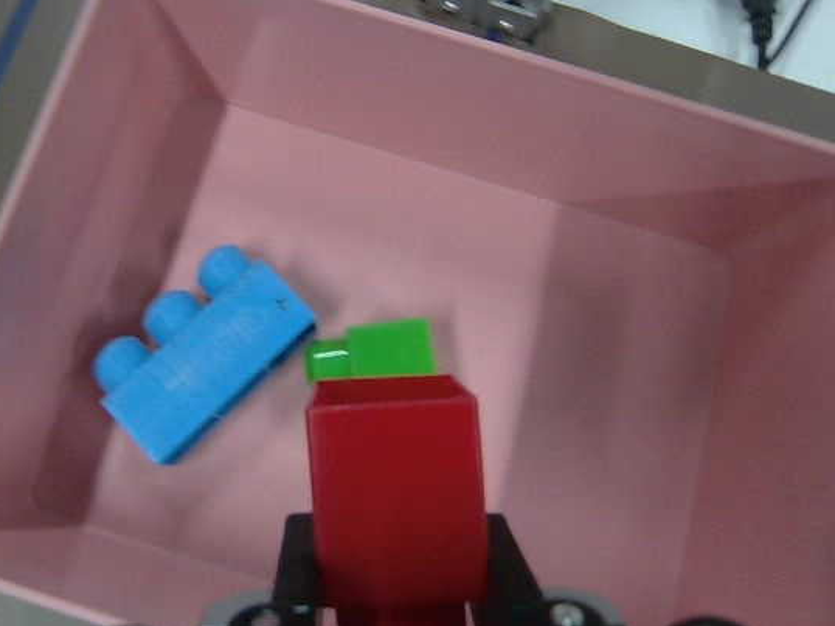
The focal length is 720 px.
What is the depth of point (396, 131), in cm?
35.8
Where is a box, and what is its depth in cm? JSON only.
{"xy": [612, 247], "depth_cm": 37.4}
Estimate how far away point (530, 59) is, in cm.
28.3
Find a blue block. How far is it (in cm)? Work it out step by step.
Pixel: (171, 392)
Edge pixels: (120, 423), (276, 274)
Size in pixels = √((276 − 120)² + (423 − 274)²) = 216 px
Actual size ≈ 9.4 cm
Distance from the camera = focal length × actual size ÷ size in pixels = 720 × 9.4 ÷ 216 = 31.3 cm
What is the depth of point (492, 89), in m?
0.305
